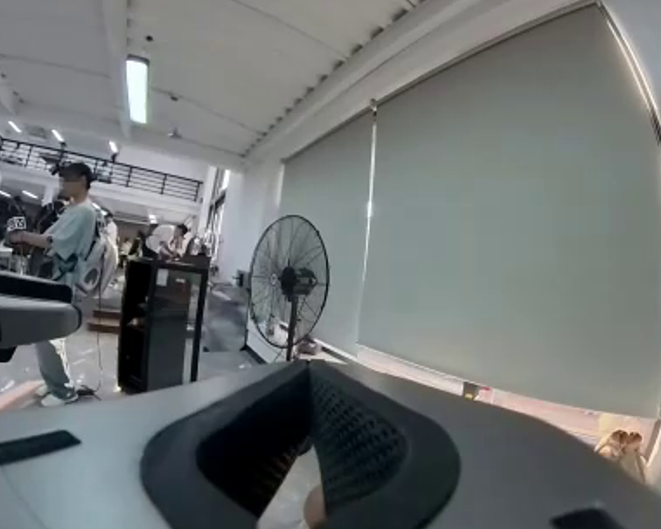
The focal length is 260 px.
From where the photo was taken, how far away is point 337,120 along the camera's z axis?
2313 mm

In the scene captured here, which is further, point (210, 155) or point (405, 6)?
point (210, 155)

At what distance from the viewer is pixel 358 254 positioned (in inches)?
80.31

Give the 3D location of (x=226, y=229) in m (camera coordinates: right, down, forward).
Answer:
(-1.899, -0.612, 4.523)

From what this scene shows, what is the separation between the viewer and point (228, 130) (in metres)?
3.21

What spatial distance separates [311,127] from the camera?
2.60 metres

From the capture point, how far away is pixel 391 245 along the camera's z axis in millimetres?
1776

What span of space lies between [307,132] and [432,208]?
183.5cm

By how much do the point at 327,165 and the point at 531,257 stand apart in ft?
6.57

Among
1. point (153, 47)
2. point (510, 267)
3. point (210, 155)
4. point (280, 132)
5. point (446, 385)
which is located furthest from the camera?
point (210, 155)

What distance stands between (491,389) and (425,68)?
6.548ft

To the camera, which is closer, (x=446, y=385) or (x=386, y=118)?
(x=446, y=385)

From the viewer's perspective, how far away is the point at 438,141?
1.50 meters

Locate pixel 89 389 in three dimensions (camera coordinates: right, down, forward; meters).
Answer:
(-1.710, 0.973, 1.397)

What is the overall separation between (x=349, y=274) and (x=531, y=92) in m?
1.70

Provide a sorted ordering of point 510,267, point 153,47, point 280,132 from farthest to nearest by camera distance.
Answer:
1. point 280,132
2. point 153,47
3. point 510,267

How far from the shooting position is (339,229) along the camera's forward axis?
226.0 cm

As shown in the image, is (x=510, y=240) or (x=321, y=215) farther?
(x=321, y=215)

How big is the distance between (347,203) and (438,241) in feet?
3.09

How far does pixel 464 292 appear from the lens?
52.48 inches

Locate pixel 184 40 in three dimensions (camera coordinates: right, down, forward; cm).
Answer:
(-123.0, -189.3, 155.8)

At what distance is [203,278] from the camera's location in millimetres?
1718

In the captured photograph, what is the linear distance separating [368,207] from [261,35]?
1667mm
